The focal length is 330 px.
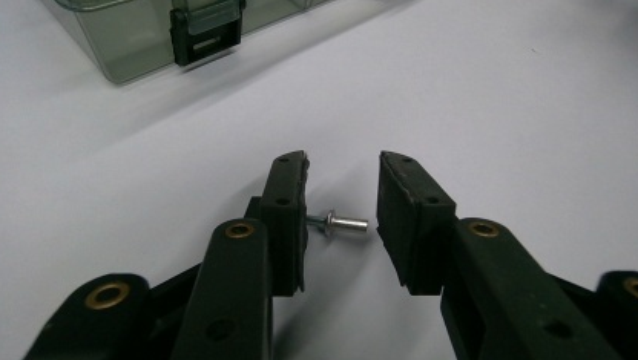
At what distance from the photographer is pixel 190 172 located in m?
0.111

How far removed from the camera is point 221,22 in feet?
0.395

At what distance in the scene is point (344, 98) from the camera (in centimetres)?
14.2

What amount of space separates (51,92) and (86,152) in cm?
3.0

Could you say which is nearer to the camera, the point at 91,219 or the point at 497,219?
the point at 91,219

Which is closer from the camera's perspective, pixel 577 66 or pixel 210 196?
pixel 210 196

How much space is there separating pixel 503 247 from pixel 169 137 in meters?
0.106

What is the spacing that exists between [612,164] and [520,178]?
56 millimetres

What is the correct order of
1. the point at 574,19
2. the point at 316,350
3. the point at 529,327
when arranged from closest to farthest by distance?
1. the point at 529,327
2. the point at 316,350
3. the point at 574,19

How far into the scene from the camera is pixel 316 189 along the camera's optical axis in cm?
11.7

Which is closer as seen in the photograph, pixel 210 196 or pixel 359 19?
pixel 210 196

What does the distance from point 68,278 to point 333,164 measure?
0.285ft

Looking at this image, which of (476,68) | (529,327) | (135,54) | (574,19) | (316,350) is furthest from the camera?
(574,19)

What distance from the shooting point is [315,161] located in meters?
0.123

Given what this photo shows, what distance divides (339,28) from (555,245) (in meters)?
0.135

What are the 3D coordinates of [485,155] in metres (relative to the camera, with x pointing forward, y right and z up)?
(0.141, 0.071, 0.010)

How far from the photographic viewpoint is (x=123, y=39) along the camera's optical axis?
0.110 meters

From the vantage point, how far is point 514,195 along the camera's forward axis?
0.435 feet

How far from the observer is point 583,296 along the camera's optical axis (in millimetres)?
62

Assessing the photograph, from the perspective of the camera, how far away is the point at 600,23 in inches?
8.78

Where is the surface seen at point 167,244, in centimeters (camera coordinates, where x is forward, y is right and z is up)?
(9.8, -4.5, -1.9)

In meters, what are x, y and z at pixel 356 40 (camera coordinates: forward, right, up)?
(0.163, 0.018, 0.069)

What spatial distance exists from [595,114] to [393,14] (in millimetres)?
118
